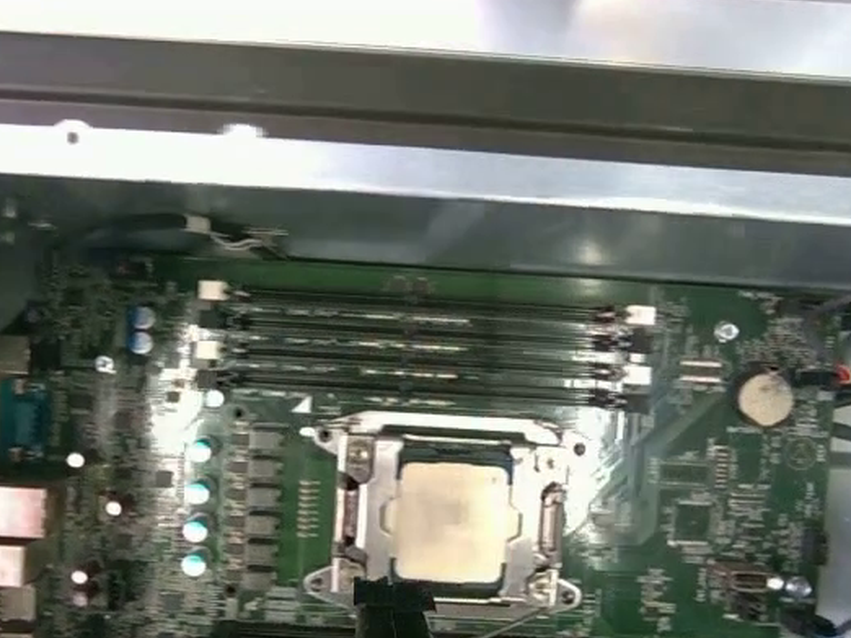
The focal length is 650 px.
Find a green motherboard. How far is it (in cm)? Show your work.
Location: (199, 412)
Edges: (46, 493), (823, 496)
Size in pixels = √((823 - 46)² + (496 - 493)²) = 777 px
Real size ≈ 28.6 cm
Depth = focal length × real size / size in pixels = 650 × 28.6 / 777 = 23.9 cm
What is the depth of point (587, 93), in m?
0.087
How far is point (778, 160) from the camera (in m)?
0.089
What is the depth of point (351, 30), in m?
0.258
